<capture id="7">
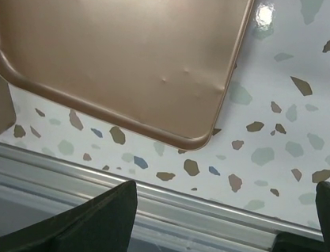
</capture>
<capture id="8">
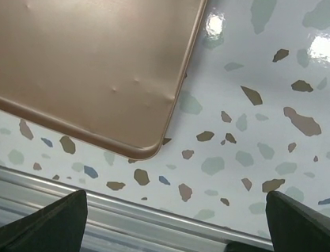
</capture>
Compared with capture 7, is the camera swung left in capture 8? no
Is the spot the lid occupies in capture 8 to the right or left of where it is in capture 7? left
